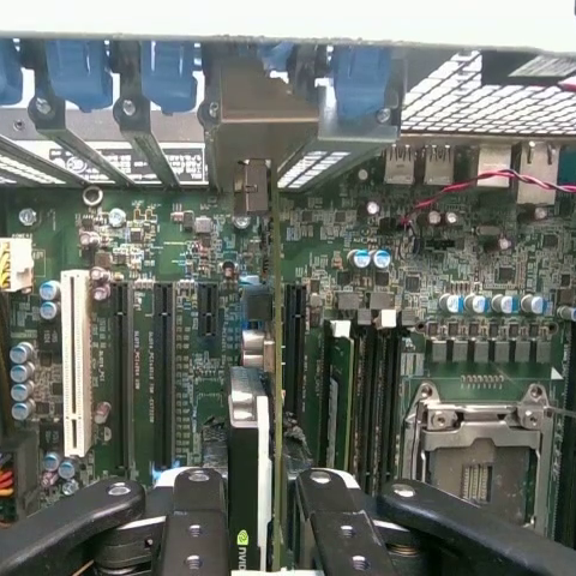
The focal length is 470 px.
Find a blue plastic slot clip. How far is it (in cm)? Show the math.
Location: (73, 66)
Edges: (49, 78), (109, 71)
Size in the image = sqrt((109 - 49)**2 + (78 - 71)**2) = 60 px
Actual size ~ 1.3 cm
Depth = focal length * actual size / size in the image = 470 * 1.3 / 60 = 10.2 cm
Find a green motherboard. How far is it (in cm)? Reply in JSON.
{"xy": [205, 240], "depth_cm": 22.3}
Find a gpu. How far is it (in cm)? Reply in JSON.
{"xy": [252, 445], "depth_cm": 12.8}
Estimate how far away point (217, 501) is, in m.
0.096
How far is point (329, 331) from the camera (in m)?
0.220
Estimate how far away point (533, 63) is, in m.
0.084
